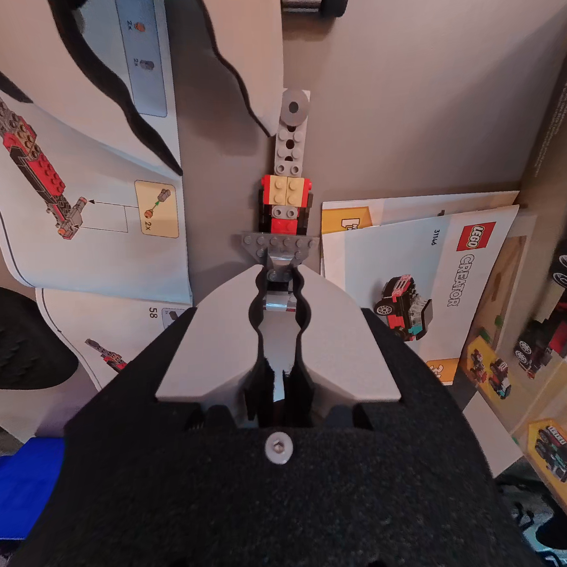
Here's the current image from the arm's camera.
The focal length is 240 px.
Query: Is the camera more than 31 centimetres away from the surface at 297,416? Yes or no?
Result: no
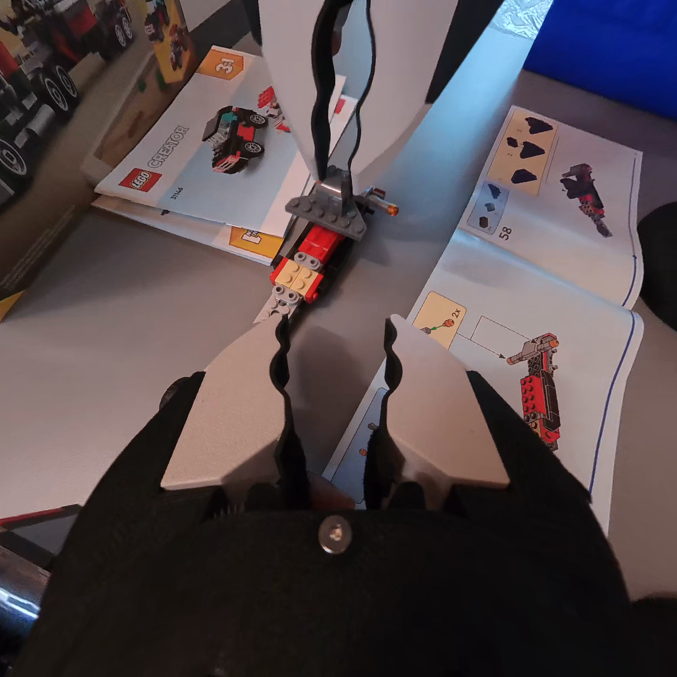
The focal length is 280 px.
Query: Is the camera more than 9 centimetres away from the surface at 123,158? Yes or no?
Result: yes
